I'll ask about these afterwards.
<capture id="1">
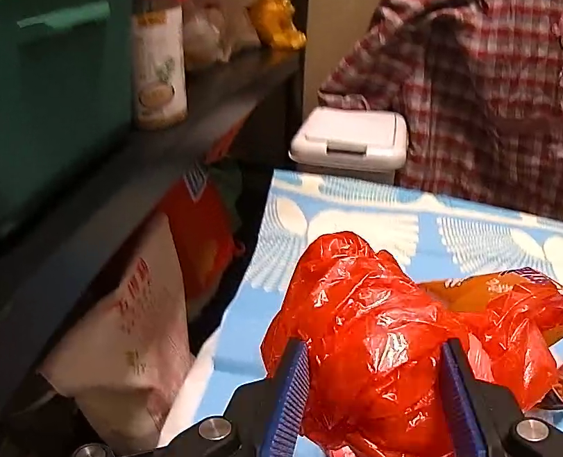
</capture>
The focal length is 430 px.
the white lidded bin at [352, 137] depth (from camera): 69.3 centimetres.
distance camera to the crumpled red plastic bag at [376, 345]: 10.9 centimetres.
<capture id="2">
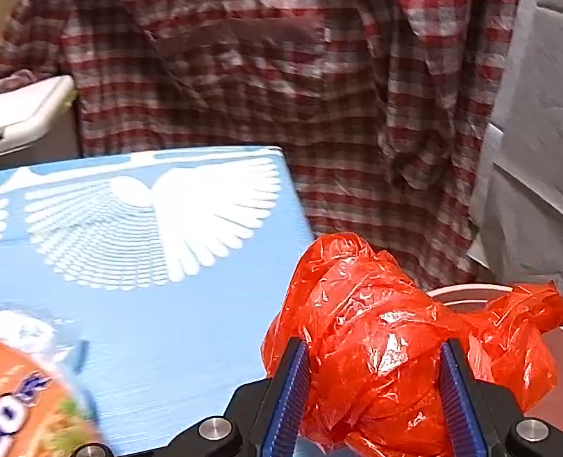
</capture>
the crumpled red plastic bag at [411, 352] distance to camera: 10.7 centimetres.
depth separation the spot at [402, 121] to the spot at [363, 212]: 19.3 centimetres.
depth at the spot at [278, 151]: 47.4 centimetres.
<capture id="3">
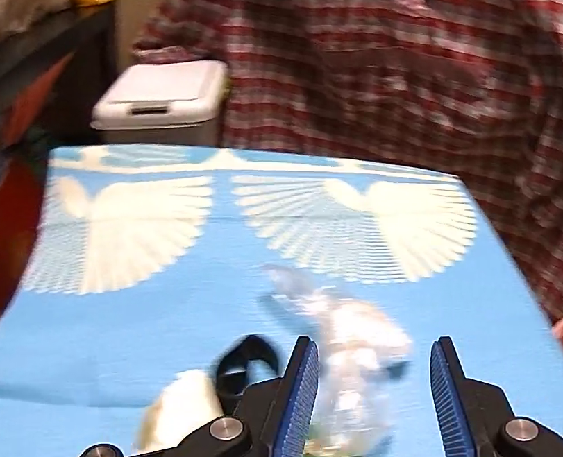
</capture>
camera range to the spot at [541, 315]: 32.3 centimetres.
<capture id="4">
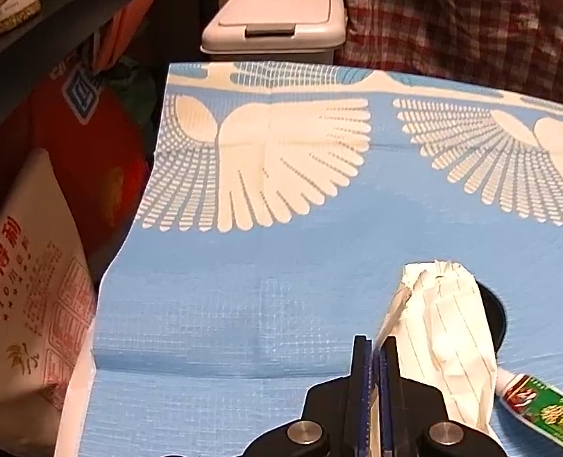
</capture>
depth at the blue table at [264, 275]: 25.1 centimetres.
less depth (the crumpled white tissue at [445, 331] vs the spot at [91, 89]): The crumpled white tissue at [445, 331].
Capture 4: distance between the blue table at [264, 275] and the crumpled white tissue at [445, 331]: 13.6 centimetres.
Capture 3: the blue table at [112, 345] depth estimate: 29.3 centimetres.
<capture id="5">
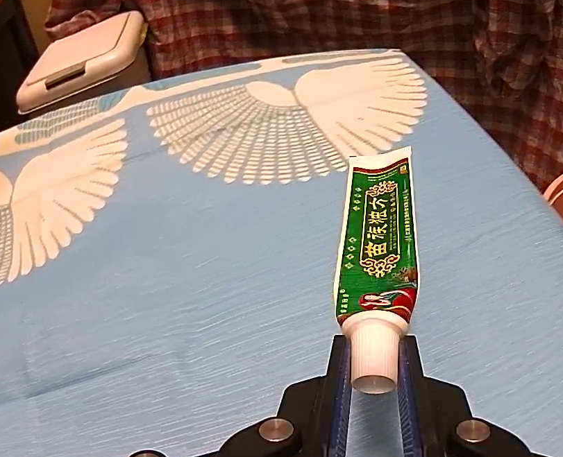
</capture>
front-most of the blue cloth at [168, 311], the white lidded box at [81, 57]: The blue cloth.
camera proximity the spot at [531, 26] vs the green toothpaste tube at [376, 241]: The green toothpaste tube at [376, 241].
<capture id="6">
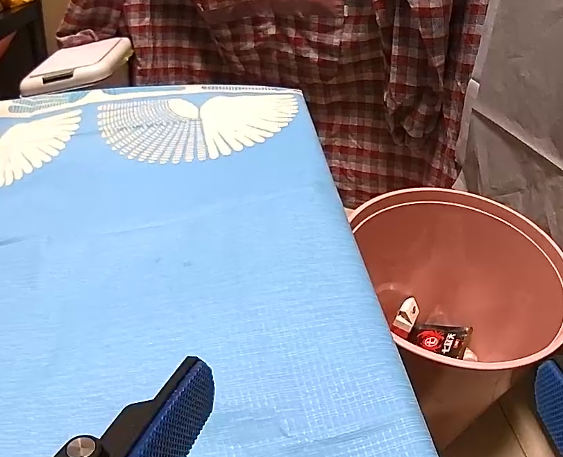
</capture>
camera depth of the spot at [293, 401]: 21.9 centimetres.
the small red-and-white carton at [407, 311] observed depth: 53.2 centimetres.
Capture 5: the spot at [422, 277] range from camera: 23.8 centimetres.
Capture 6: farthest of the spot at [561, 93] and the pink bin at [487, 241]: The pink bin at [487, 241].
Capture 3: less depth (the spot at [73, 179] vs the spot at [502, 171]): The spot at [73, 179].
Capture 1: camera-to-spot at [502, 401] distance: 7.6 centimetres.
